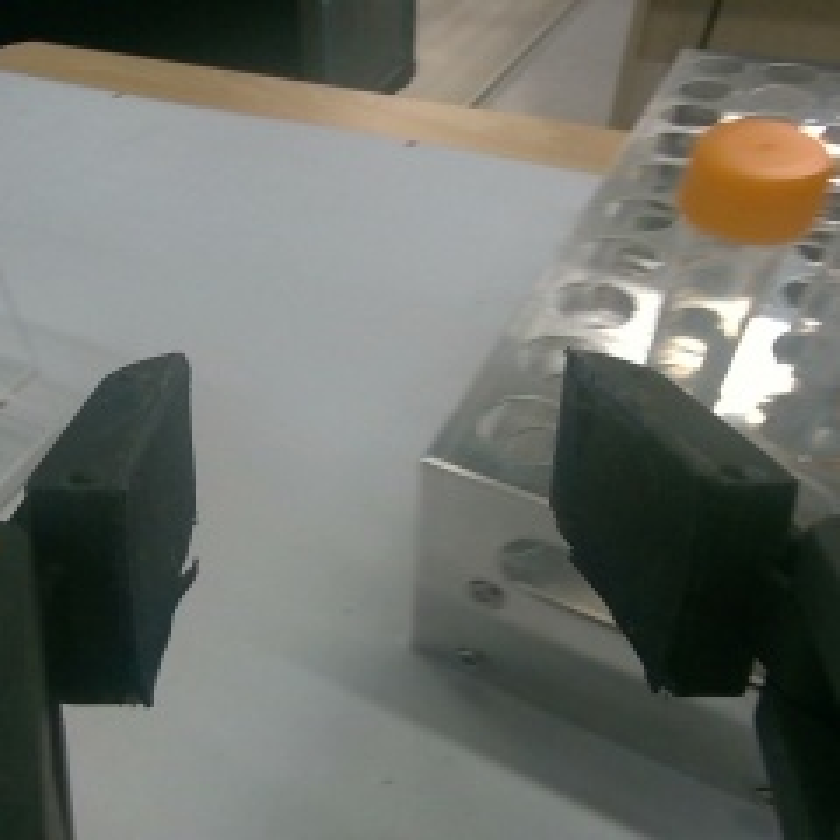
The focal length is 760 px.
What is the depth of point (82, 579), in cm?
7.4
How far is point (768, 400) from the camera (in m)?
0.15
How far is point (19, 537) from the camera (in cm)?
7.1
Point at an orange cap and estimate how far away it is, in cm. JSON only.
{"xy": [750, 190], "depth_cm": 11.3}
